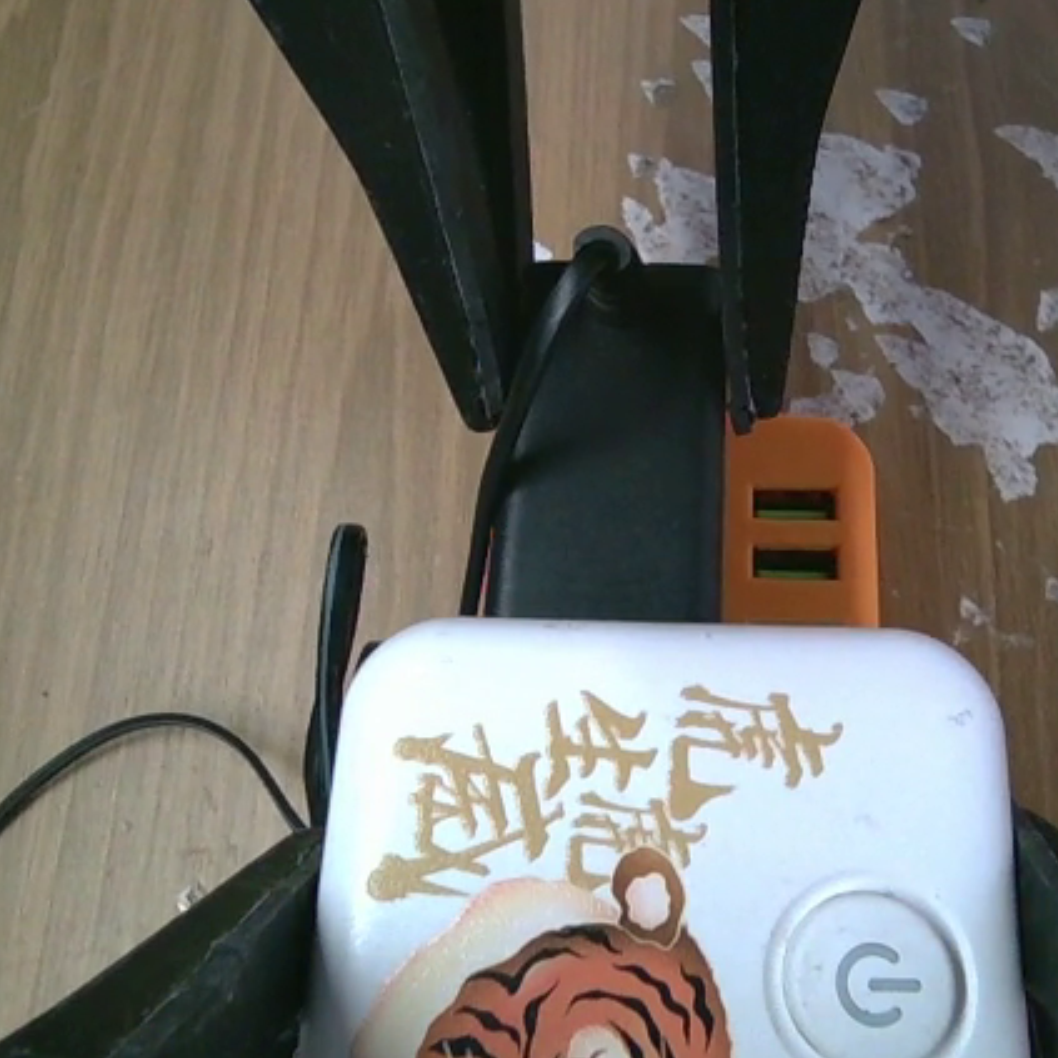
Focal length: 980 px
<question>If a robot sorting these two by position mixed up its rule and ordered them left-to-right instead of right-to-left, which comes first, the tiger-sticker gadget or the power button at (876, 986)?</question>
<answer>the tiger-sticker gadget</answer>
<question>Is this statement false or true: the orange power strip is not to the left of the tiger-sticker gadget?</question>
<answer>true</answer>
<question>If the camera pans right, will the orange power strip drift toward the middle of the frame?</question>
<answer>yes</answer>
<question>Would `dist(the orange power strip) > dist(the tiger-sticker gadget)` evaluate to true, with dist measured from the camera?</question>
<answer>yes</answer>
